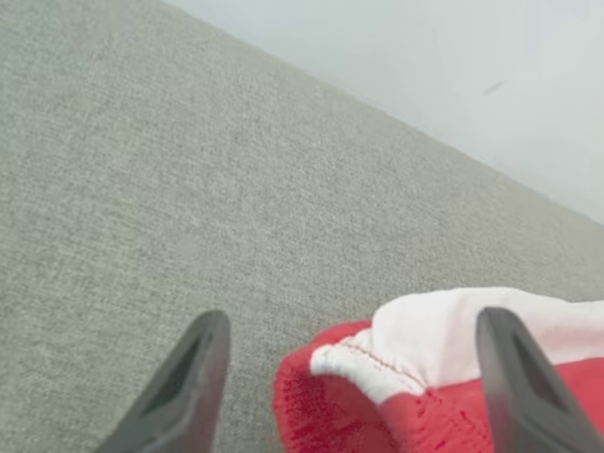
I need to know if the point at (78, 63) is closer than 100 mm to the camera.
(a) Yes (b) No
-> b
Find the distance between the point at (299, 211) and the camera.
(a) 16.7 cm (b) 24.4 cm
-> b
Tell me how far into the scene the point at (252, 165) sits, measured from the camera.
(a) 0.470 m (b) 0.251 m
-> b
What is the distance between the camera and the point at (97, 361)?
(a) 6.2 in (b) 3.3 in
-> a
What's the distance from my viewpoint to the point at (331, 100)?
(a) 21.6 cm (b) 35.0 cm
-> b
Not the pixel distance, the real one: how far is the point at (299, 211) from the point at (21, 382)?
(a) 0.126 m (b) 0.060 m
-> a
